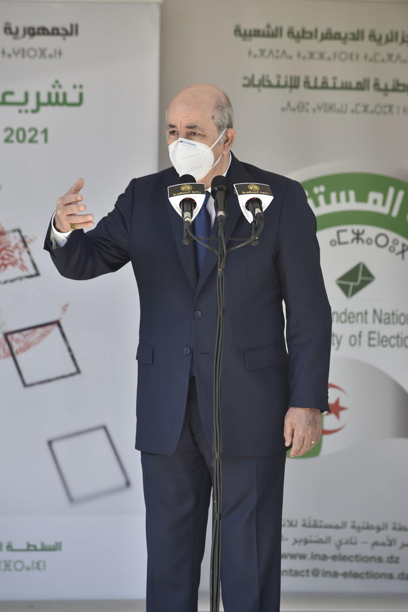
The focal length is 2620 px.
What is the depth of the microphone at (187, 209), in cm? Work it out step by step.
Edges: (186, 174), (186, 244)
True size across the line of sight: about 16.3 cm
Size in the image = 244 - 174 = 70 px
Distance = focal length * true size / size in the image = 2620 * 16.3 / 70 = 610.1 cm
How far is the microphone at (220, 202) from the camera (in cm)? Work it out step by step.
Edges: (219, 175), (219, 223)
True size across the line of sight: about 11.2 cm
Size in the image = 223 - 175 = 48 px
Distance = focal length * true size / size in the image = 2620 * 11.2 / 48 = 611.3 cm
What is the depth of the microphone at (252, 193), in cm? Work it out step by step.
Edges: (236, 182), (251, 223)
True size across the line of sight: about 10.2 cm
Size in the image = sqrt((251 - 236)^2 + (223 - 182)^2) = 44 px
Distance = focal length * true size / size in the image = 2620 * 10.2 / 44 = 607.4 cm
